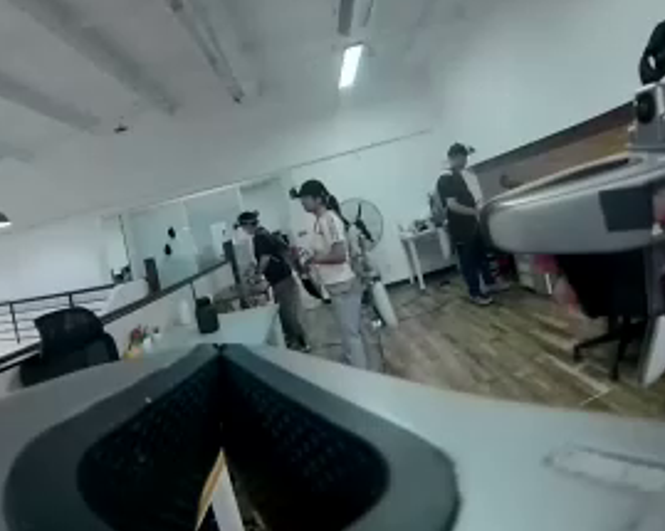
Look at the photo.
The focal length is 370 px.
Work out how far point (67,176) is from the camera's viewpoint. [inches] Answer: 143.7 inches
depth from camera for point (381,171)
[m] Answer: 4.460 meters
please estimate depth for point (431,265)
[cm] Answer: 478.3 centimeters
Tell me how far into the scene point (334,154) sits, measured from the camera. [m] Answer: 4.286 meters
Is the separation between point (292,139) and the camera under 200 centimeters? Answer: no
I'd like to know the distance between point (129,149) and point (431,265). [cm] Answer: 394.1 centimeters
